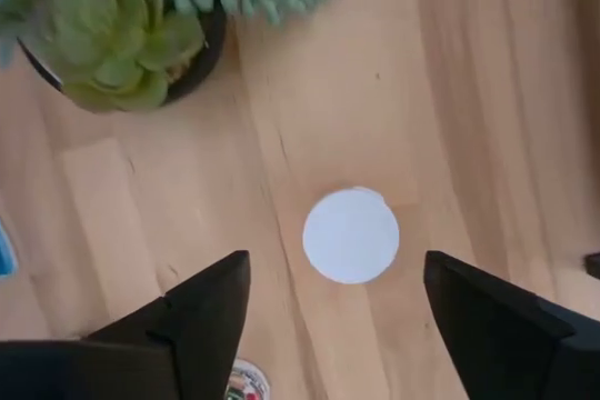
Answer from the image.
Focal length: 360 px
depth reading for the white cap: 17cm.
